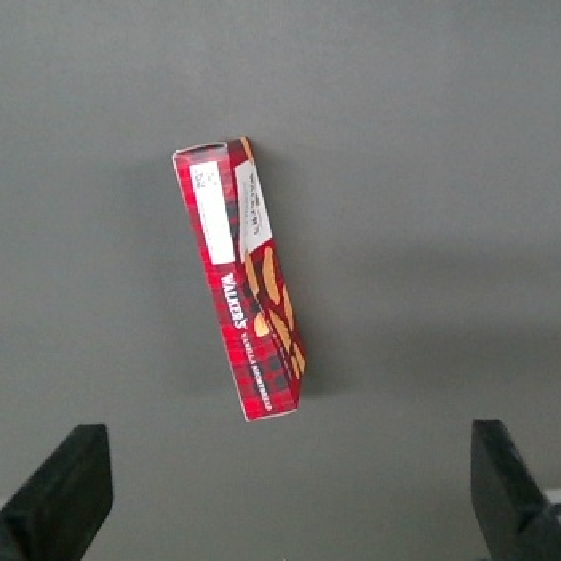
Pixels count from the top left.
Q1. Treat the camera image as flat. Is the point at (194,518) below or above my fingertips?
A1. Below.

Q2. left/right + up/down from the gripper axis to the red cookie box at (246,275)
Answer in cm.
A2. Left 5 cm / down 4 cm.

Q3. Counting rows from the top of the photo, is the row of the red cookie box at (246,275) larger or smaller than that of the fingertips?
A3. Smaller.

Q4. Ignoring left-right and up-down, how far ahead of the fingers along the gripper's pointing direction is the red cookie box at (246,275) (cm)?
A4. 31 cm.

